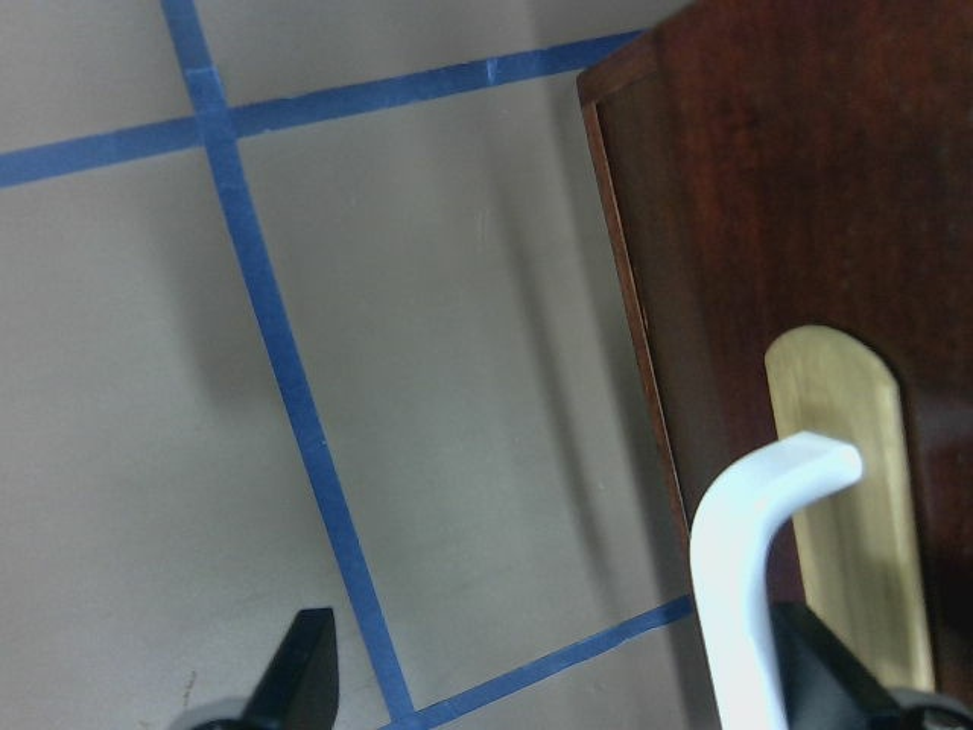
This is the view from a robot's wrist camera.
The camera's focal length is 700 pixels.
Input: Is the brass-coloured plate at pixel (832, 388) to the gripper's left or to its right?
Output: right
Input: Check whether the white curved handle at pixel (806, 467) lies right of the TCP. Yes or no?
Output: yes
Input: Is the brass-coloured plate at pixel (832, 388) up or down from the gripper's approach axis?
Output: up
